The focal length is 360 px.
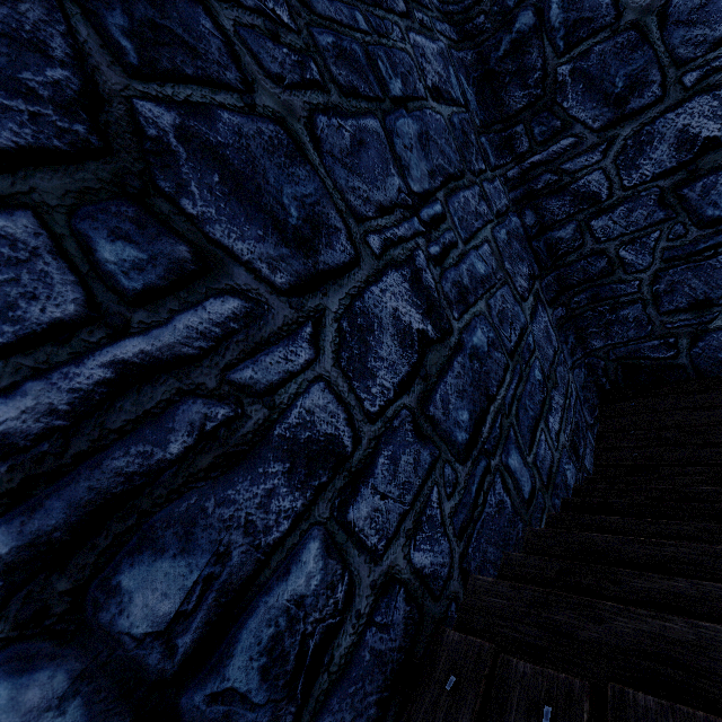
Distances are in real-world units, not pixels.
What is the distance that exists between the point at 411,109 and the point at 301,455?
8.34ft

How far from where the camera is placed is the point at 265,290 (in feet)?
4.39

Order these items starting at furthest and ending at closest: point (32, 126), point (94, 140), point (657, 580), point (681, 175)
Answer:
point (681, 175) → point (657, 580) → point (94, 140) → point (32, 126)

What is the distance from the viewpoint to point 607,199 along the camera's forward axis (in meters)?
3.92

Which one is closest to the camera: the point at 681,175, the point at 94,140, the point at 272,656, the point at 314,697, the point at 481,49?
the point at 94,140

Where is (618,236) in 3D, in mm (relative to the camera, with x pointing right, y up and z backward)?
(2876, 1391, -4027)

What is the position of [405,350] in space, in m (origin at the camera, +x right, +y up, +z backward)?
(0.24, 0.06, -1.92)

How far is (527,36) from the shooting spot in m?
3.64

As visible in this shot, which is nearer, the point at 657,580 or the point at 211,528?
the point at 211,528

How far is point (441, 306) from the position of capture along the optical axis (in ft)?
7.59

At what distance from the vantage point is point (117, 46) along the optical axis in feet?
3.66

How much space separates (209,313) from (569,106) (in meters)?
4.44

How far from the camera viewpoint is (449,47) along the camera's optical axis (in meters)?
3.49

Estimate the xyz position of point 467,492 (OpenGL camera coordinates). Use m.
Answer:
(0.62, -0.76, -2.09)

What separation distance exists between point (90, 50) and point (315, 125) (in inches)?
36.3

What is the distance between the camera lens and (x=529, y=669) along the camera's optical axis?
46.4 inches

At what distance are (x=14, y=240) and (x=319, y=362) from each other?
0.94 meters

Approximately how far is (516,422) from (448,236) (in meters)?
1.52

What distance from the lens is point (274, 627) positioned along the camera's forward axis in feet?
3.64

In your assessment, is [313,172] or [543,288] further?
[543,288]

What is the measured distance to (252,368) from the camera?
4.04 ft

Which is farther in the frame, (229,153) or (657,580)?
(657,580)

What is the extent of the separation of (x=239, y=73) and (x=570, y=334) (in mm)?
4459
